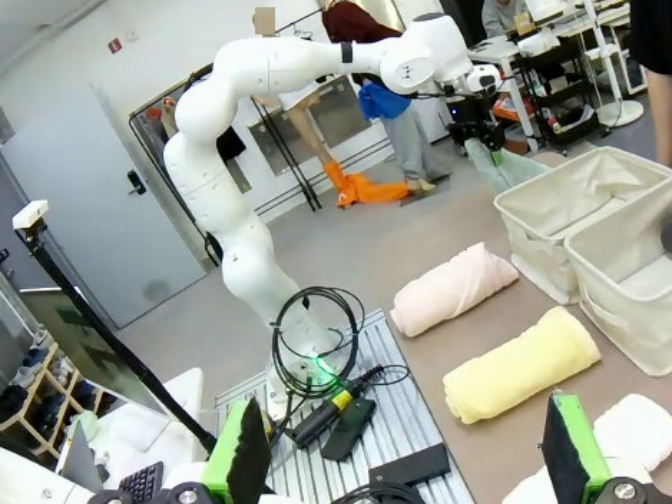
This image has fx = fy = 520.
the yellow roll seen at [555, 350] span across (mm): 84
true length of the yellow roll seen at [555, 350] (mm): 218
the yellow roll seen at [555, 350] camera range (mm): 693
